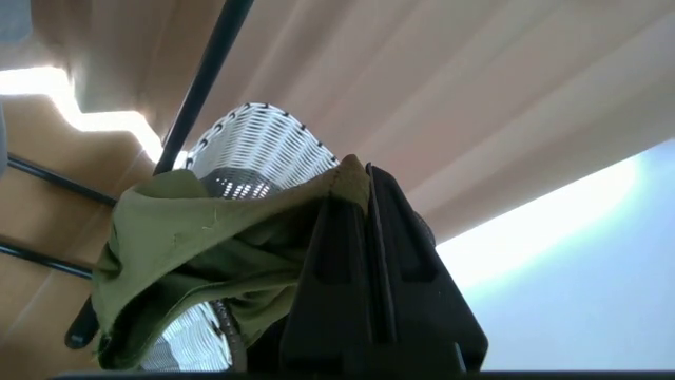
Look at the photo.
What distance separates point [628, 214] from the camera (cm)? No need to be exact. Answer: 60 centimeters
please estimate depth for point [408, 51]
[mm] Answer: 613 millimeters
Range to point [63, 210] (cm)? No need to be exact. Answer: 65 centimeters
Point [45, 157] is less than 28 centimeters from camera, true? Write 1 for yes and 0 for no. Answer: 0
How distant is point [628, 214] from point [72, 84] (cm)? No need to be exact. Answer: 115 centimeters
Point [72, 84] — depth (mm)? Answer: 750 millimeters
